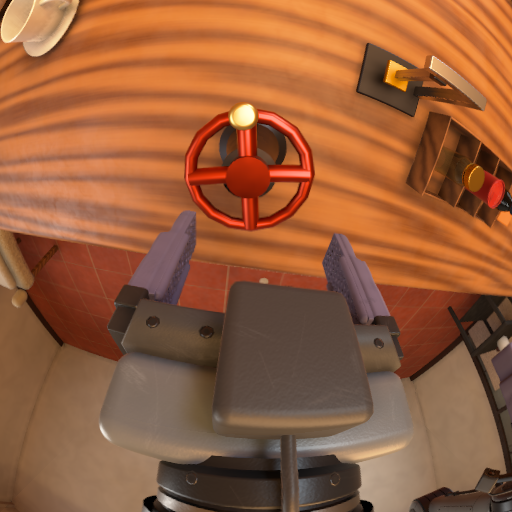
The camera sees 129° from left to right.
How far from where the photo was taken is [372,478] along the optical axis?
170.5cm

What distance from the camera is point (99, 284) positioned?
1601 mm

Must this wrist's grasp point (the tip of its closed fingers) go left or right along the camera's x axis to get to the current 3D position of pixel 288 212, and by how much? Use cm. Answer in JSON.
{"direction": "right", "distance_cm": 2.4}

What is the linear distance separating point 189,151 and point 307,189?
10.4 cm

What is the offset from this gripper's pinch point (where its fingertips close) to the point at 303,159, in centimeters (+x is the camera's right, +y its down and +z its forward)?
(3.3, -6.6, 1.2)

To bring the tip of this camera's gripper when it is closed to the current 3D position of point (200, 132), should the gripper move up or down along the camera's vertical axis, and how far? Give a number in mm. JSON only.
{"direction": "up", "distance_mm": 84}

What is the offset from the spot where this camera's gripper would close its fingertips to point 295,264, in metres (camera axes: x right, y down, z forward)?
(0.067, 0.028, 0.257)

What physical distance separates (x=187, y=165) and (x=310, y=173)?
10.2cm

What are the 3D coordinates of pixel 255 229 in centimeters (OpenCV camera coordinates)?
(0.0, -2.5, 21.2)

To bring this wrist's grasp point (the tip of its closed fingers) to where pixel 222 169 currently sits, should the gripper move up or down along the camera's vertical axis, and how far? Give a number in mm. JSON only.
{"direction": "up", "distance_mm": 59}

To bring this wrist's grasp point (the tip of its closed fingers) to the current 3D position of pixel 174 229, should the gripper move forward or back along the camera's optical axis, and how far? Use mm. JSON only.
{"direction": "back", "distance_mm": 33}

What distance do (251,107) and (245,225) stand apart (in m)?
0.108

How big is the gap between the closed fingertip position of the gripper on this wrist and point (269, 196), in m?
0.192

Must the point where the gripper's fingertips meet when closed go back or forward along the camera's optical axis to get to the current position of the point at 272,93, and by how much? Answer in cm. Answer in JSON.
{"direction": "forward", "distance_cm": 8.2}

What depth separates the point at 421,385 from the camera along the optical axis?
2.721 m

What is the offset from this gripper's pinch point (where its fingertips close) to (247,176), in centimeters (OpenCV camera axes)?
(-1.2, -5.1, 1.6)

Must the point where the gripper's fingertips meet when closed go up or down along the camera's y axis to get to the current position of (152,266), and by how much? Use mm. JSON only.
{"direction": "down", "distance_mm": 17}

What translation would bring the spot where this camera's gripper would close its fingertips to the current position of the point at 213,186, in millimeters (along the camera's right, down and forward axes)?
(-68, -91, 166)

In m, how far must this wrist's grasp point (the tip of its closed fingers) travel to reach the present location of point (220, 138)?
0.187

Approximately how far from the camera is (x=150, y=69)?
0.210 meters
